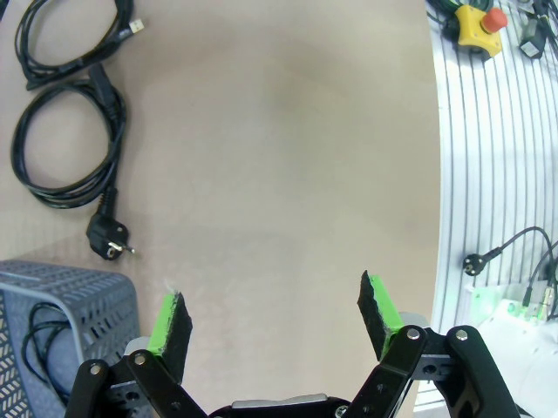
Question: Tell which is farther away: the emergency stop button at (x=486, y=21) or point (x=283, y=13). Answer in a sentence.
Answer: Of the emergency stop button at (x=486, y=21) and point (x=283, y=13), the more distant from the viewpoint is the emergency stop button at (x=486, y=21).

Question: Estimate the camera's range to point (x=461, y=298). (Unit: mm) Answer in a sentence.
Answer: From the viewpoint of this photo, point (x=461, y=298) is 453 mm away.

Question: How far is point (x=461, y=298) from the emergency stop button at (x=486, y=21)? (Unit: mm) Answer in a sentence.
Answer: Between point (x=461, y=298) and the emergency stop button at (x=486, y=21), the distance is 463 mm.

